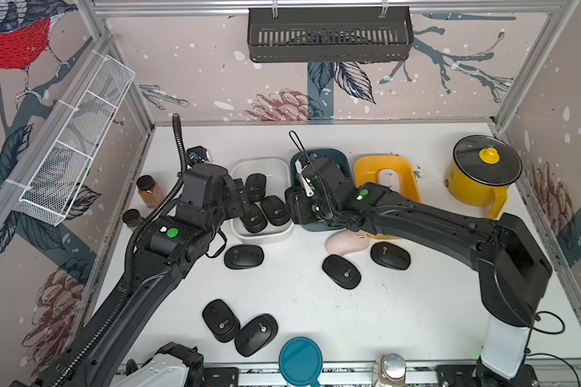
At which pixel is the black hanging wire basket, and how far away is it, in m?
(275, 35), 0.957 m
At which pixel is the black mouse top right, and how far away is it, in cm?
(390, 256), 90.7 cm
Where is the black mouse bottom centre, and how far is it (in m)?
(258, 332), 0.792 m
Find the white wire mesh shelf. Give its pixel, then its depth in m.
(54, 184), 0.812 m
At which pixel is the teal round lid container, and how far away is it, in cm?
(300, 357), 71.8 cm
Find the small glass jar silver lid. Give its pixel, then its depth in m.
(393, 367), 0.673 m
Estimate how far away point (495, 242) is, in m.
0.521
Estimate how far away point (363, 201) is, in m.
0.631
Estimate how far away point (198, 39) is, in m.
1.039
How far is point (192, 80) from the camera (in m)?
1.159
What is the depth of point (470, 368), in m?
0.763
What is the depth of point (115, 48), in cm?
103.6
